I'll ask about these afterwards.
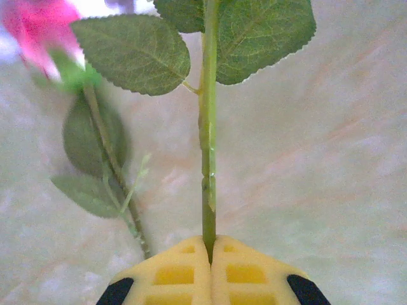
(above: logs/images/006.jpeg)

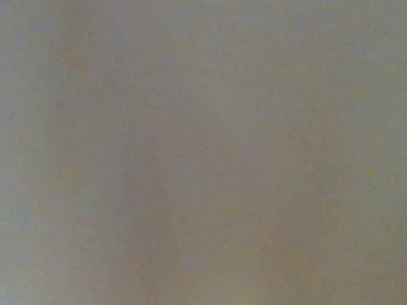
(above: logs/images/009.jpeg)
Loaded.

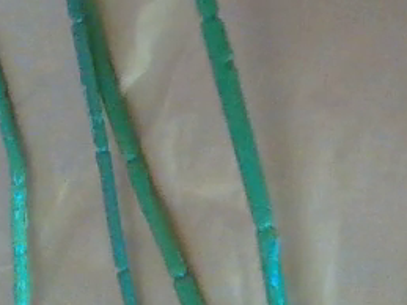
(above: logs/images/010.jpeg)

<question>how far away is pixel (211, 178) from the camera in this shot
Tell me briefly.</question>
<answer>Looks like 16.5 centimeters.</answer>
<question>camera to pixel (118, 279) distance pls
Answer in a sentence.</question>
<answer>Its depth is about 19.3 centimeters.</answer>
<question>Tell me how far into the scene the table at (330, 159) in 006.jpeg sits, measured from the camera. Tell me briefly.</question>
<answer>Roughly 17.9 centimeters.</answer>
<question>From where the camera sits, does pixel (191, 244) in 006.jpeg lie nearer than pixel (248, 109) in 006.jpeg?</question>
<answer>yes</answer>
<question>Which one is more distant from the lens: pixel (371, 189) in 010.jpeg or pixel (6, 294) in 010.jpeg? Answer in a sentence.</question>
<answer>Pixel (6, 294) in 010.jpeg is further.</answer>
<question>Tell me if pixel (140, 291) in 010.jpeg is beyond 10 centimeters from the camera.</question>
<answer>yes</answer>
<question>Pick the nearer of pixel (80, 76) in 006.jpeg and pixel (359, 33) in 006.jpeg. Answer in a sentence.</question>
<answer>The nearer one is pixel (80, 76) in 006.jpeg.</answer>
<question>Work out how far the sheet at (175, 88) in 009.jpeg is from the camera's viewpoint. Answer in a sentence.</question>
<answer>Its depth is about 7.6 centimeters.</answer>
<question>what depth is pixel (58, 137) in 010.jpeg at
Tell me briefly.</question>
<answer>Close to 18.9 centimeters.</answer>
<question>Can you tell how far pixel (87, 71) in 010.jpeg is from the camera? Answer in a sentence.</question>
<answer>It's 17.7 centimeters away.</answer>
